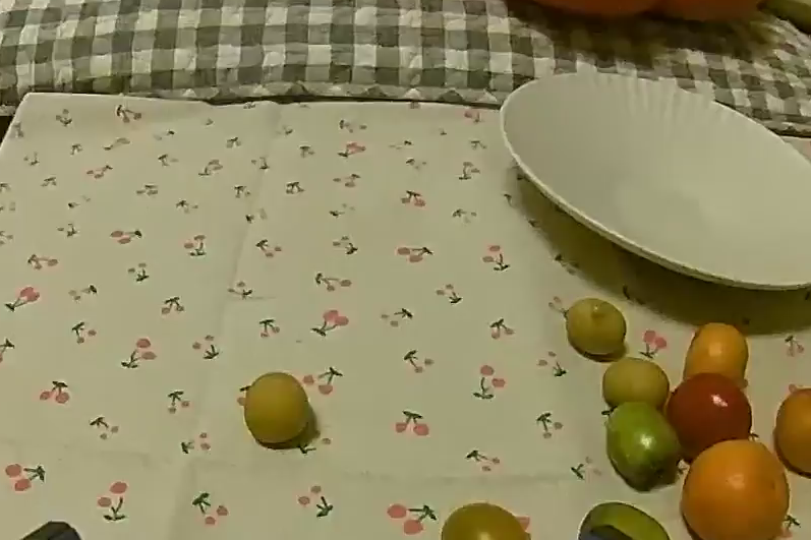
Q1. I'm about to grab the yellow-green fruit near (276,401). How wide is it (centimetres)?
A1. Roughly 2.4 centimetres.

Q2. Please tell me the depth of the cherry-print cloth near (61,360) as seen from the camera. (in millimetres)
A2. Looks like 319 millimetres.

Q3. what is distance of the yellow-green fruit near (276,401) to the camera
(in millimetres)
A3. 281 millimetres.

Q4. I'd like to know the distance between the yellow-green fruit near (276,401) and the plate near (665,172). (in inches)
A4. I'd say 11.5 inches.

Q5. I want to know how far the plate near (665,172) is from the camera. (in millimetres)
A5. Roughly 419 millimetres from the viewpoint.

